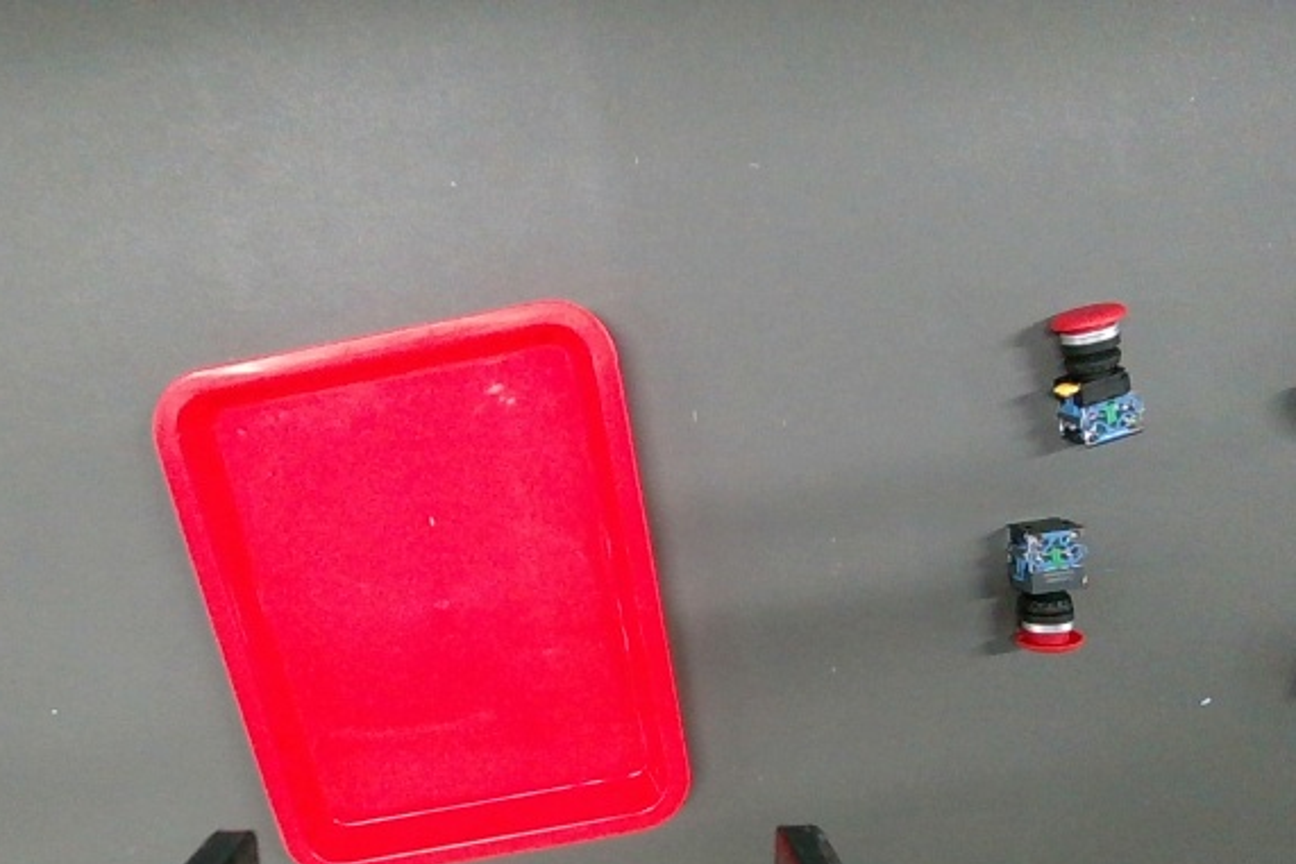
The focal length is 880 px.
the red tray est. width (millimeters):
264
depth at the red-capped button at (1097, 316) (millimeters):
487
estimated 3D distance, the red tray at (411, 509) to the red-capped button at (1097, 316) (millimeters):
407
